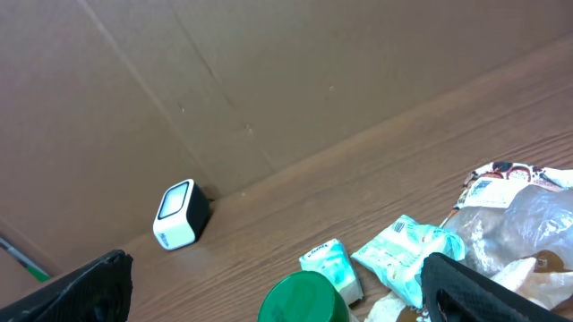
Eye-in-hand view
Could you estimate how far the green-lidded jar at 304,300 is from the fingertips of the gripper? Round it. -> 0.14 meters from the fingertips.
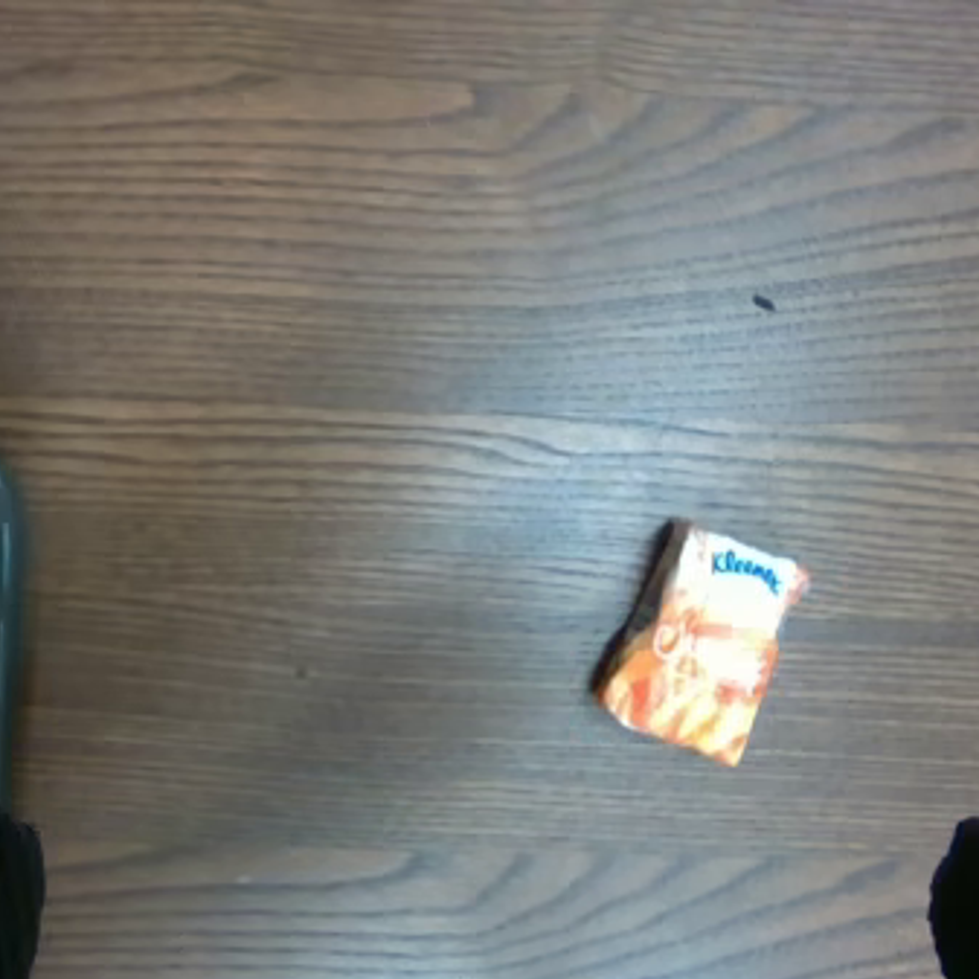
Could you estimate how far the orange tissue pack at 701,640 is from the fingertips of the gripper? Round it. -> 0.24 meters from the fingertips.
